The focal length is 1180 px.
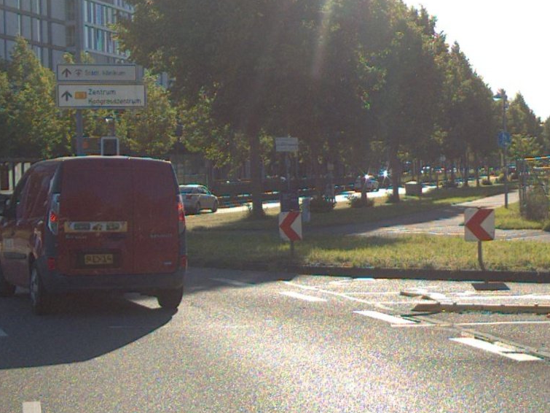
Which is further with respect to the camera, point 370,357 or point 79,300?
point 79,300

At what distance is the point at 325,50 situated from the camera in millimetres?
41025

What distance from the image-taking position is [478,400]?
26.7ft

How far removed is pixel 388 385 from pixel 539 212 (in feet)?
87.2

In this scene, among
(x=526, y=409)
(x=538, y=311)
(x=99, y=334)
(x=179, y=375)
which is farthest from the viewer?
(x=538, y=311)

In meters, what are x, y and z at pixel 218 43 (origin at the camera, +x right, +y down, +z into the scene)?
(-1.94, -5.37, 40.97)

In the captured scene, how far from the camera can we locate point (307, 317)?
13535mm

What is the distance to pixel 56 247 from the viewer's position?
13.3 metres

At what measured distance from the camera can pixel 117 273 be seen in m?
13.4

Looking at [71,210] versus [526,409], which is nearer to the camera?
[526,409]

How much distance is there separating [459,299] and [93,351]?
19.2 ft

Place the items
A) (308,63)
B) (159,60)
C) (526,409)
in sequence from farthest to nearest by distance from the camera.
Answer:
(159,60) → (308,63) → (526,409)

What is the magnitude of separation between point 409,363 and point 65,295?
16.0 ft

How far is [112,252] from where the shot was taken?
13.3 metres

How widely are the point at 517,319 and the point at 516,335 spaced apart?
127 centimetres

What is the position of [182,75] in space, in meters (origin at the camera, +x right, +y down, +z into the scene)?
(-3.47, -4.72, 45.02)

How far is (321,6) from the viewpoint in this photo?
45.7 metres

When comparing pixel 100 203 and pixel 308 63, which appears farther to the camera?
pixel 308 63

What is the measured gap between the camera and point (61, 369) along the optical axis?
9.91 metres

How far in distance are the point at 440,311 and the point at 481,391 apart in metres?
5.38

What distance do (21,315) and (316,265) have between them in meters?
7.13

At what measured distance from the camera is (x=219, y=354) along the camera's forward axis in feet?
35.0

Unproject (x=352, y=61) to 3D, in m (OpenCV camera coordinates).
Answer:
(2.95, -5.27, 44.83)
